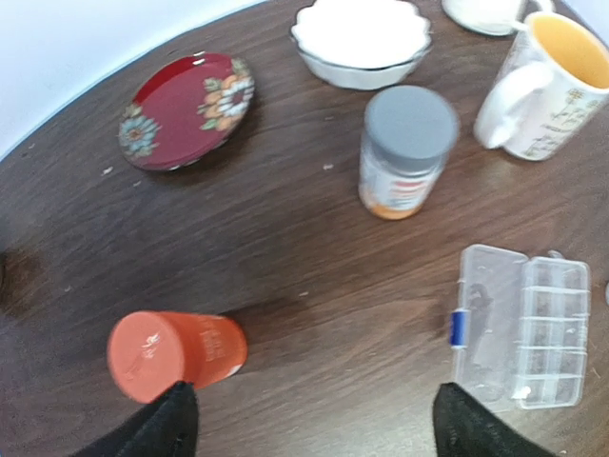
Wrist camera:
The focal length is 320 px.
hey, quick one: if someone slid the red plate at pixel [191, 105] over to the bottle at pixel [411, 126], would it be getting closer to the camera or farther from it?
Closer.
Which side is the bottle on compared to the red plate at pixel [191, 105] in the image, right or left?
Right.
